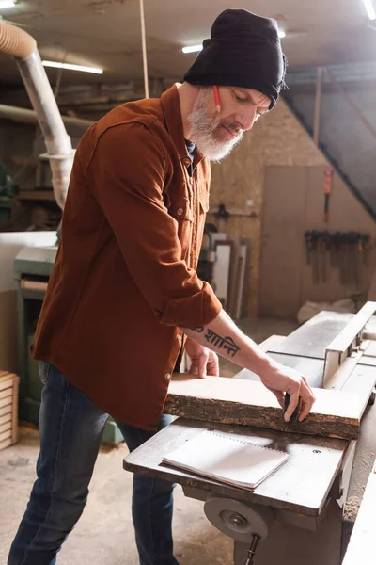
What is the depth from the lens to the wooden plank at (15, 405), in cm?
280.5
